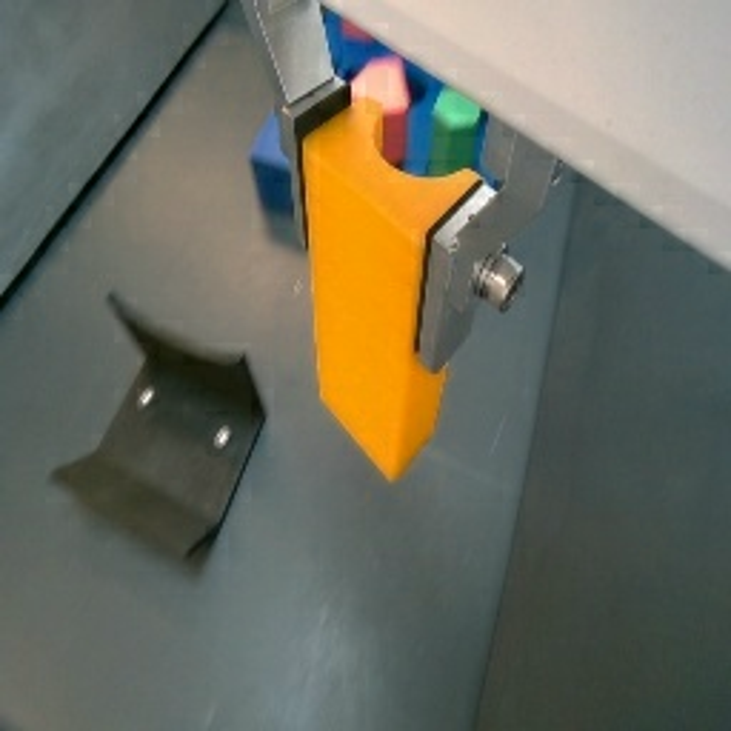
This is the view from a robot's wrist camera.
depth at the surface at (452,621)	309 mm
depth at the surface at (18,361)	408 mm
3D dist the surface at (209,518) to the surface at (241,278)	180 mm
